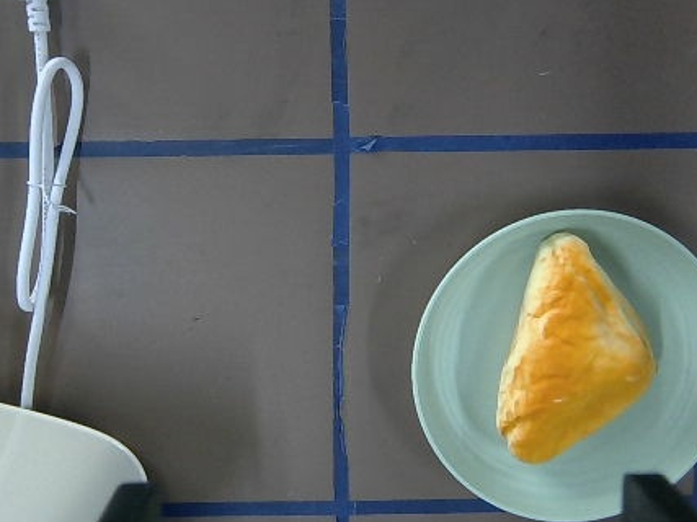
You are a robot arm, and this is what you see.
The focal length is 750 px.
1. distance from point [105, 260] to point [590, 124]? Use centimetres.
roughly 31.5 centimeters
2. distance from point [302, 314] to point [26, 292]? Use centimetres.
roughly 17.3 centimeters
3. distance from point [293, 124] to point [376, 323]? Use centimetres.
roughly 13.7 centimeters
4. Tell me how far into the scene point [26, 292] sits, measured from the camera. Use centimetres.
roughly 47.0 centimeters
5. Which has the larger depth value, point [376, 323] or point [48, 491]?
point [376, 323]
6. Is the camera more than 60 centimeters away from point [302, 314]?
nope
